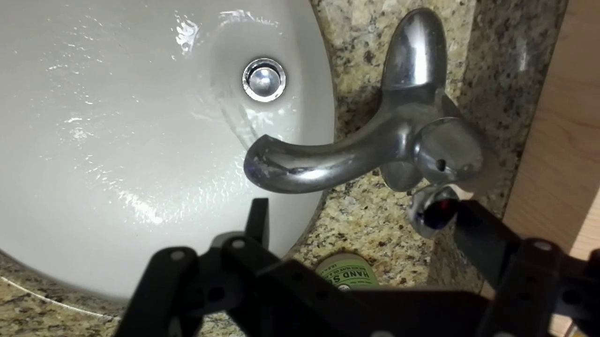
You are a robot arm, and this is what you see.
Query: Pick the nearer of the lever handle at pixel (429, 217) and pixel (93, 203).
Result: The lever handle at pixel (429, 217) is closer to the camera.
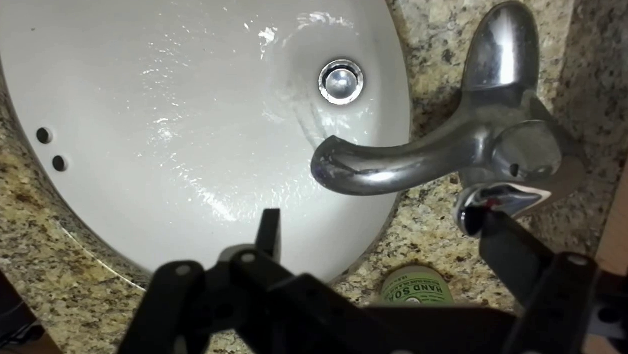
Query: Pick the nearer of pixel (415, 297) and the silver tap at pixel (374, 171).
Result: The silver tap at pixel (374, 171) is closer to the camera.
